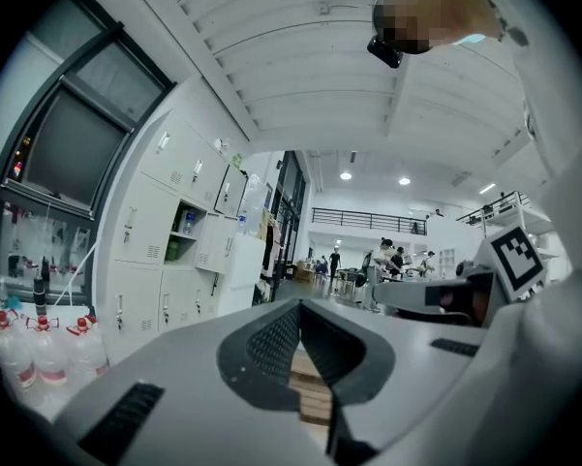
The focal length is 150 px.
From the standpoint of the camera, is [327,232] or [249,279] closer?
[249,279]

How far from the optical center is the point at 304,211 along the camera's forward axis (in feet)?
18.785

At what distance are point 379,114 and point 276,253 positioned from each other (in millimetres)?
2586

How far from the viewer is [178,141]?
2.175 ft

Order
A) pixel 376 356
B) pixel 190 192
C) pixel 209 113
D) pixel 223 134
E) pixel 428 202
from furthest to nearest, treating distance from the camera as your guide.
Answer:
pixel 428 202 > pixel 223 134 > pixel 209 113 > pixel 190 192 > pixel 376 356

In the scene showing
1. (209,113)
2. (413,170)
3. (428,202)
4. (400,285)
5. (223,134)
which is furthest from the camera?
(428,202)

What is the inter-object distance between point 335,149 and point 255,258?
5.403ft

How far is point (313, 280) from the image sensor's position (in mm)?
5010

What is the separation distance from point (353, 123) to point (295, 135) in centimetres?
78.4

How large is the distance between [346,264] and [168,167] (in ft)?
19.067

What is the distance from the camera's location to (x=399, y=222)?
5326mm

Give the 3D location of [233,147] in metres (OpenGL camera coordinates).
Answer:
(-0.747, 1.105, -1.673)

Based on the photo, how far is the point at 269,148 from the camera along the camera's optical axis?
196.4cm

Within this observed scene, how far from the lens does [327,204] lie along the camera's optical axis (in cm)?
608.2

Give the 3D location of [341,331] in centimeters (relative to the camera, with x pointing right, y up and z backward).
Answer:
(2.6, -5.2, -6.6)

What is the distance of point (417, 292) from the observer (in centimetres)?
10.4

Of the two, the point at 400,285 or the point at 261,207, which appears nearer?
the point at 400,285

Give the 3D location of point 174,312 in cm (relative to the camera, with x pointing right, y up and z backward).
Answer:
(-77.2, -53.1, -76.1)

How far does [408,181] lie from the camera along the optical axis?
481.0 centimetres

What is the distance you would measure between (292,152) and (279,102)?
3581 millimetres

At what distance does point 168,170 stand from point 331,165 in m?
5.834

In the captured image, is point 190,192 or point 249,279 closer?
point 190,192

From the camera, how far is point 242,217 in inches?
53.00
